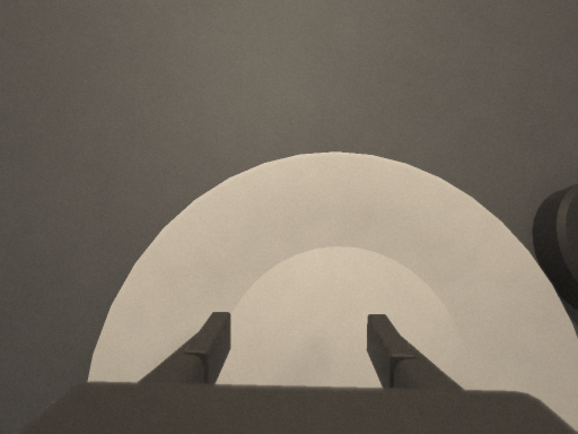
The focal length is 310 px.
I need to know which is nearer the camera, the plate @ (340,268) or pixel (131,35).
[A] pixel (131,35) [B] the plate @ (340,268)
[B] the plate @ (340,268)
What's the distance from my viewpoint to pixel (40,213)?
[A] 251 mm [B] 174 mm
[B] 174 mm
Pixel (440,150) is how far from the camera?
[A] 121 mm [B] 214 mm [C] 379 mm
[B] 214 mm
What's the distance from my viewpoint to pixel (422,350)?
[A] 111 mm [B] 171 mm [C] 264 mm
[B] 171 mm
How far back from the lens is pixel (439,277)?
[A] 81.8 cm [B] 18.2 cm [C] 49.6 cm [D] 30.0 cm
[B] 18.2 cm
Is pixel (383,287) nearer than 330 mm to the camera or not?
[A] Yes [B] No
[A] Yes
